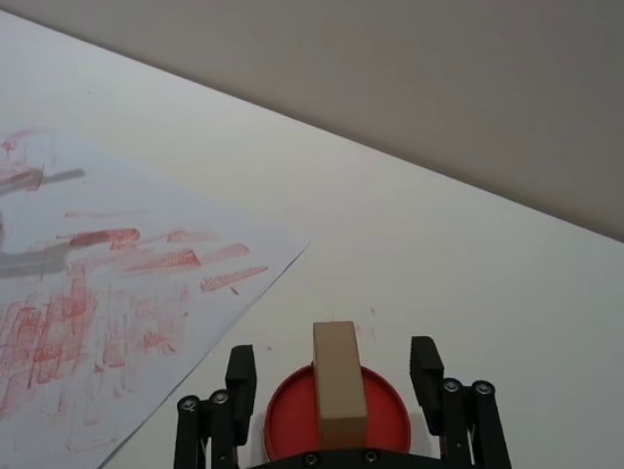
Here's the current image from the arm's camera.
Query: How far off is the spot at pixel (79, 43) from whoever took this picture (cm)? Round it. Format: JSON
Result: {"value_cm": 53}
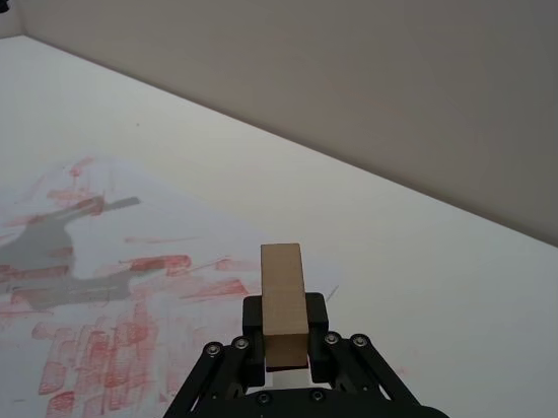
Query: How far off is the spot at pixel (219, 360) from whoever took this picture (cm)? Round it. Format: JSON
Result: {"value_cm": 14}
